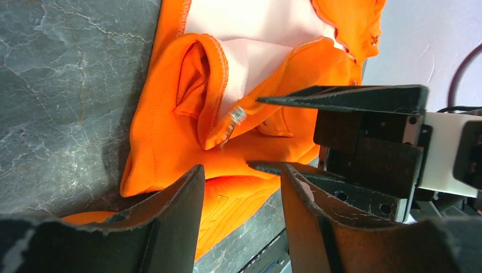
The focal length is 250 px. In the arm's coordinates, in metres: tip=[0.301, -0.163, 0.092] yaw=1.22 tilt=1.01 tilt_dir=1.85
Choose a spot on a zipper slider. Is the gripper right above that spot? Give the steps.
Zipper slider: pixel (238, 115)
Going straight down, the gripper lands at: (169, 141)
Offset right in the picture ≈ 0.048 m
Offset up in the picture ≈ 0.015 m
Picture right, in the arm's axes = (cos(yaw), sin(yaw)) = (cos(1.22), sin(1.22)) = (0.344, 0.939)
Picture up, in the arm's axes = (-sin(yaw), cos(yaw)) = (-0.939, 0.344)
Move = offset right × picture right + offset up × picture up = 0.048 × (0.344, 0.939) + 0.015 × (-0.939, 0.344) = (0.002, 0.050) m
New position = tip + move = (0.301, -0.163) + (0.002, 0.050) = (0.303, -0.113) m
Distance to move = √(0.002² + 0.050²) = 0.050 m
Lined up (within 0.02 m)? 0.050 ≥ 0.02, so no
